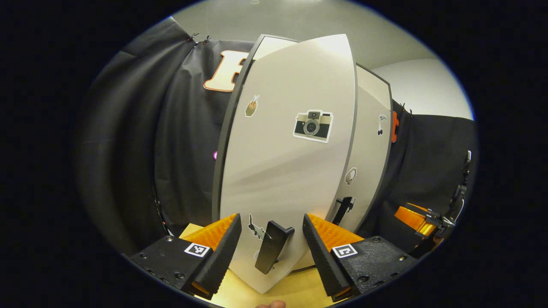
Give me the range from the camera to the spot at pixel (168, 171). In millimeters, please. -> Maybe 565 millimeters.
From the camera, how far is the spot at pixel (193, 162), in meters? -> Close to 0.60 meters.
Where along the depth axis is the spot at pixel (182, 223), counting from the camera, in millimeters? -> About 634 millimeters from the camera.
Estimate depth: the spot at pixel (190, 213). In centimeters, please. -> Depth: 64 centimeters.
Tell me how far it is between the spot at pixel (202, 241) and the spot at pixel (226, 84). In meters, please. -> Around 0.71 meters, point to point.
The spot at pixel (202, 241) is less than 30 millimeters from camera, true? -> No.
